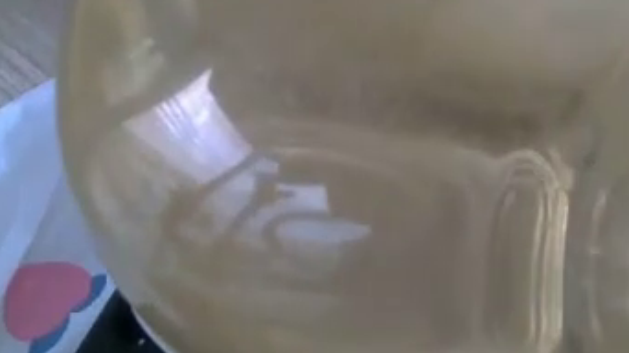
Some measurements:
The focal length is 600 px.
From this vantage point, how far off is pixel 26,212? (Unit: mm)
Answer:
Depth: 181 mm.
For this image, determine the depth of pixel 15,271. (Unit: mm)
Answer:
181 mm, roughly.
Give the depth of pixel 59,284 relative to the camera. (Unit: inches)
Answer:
It's about 7.2 in away.
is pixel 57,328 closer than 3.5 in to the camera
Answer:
no
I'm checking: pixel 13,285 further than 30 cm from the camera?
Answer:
no
